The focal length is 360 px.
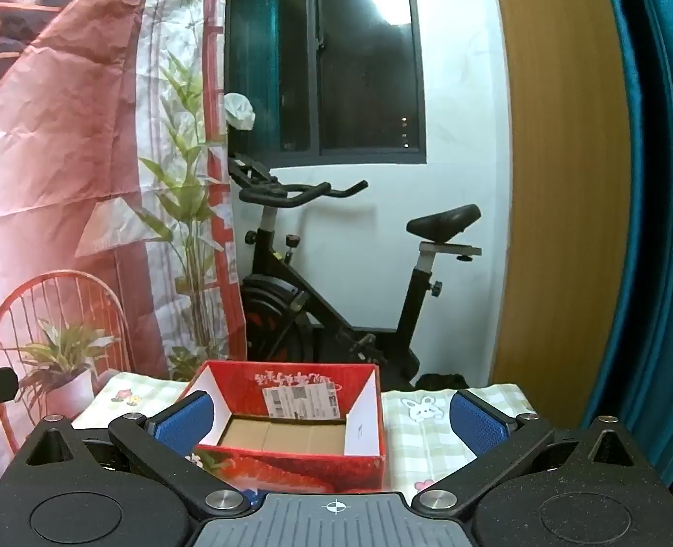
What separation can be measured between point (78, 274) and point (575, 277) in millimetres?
1138

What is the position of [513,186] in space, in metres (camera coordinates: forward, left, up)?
(0.721, -0.388, 0.199)

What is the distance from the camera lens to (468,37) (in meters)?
1.155

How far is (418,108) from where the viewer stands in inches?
54.65

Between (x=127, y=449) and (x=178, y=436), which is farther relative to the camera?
(x=178, y=436)

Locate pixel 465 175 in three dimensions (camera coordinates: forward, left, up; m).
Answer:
(1.314, -0.498, 0.386)

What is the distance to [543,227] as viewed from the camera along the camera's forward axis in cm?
71.2

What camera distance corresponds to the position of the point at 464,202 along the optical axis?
4.404 feet

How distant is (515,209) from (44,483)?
843mm

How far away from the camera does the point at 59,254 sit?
0.629m

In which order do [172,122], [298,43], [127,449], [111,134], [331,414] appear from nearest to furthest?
1. [127,449]
2. [331,414]
3. [111,134]
4. [172,122]
5. [298,43]

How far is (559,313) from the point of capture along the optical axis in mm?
736

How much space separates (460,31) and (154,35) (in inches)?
43.56

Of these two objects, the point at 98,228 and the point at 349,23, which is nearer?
the point at 98,228

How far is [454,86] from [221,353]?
1328 millimetres

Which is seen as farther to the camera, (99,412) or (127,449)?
(99,412)

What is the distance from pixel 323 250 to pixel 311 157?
445 mm

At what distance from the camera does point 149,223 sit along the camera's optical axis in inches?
34.92

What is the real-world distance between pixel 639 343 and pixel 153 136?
1.352 m

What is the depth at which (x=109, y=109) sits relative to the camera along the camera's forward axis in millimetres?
705

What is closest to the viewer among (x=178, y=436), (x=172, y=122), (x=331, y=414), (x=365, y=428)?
(x=178, y=436)

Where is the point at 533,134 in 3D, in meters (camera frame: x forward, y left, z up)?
(0.672, -0.427, 0.315)

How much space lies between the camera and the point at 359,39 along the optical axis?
1.431 meters
